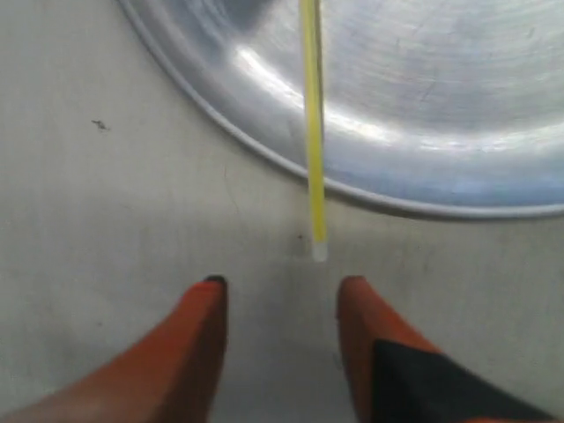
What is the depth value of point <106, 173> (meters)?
0.183 metres
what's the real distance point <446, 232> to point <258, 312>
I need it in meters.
0.079 metres
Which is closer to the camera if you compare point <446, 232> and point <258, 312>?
point <446, 232>
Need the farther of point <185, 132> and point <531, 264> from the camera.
point <185, 132>
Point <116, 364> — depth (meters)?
0.074 metres
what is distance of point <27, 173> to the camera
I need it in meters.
0.194 metres
